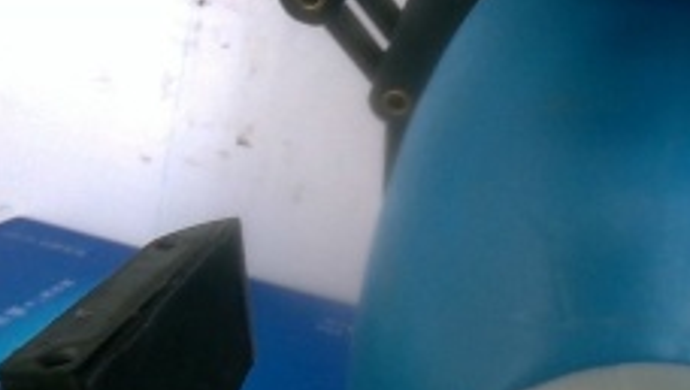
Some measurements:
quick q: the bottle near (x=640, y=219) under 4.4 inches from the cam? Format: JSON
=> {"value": true}
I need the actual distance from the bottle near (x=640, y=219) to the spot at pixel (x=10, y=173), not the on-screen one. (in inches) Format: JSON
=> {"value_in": 16.8}
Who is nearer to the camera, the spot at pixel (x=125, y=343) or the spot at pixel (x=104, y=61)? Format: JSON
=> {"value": "spot at pixel (x=125, y=343)"}
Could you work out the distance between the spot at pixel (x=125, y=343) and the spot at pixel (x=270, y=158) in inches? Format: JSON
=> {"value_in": 12.2}
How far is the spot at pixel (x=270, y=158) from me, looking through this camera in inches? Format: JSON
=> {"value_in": 15.0}
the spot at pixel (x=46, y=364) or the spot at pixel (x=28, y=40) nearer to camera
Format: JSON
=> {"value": "spot at pixel (x=46, y=364)"}
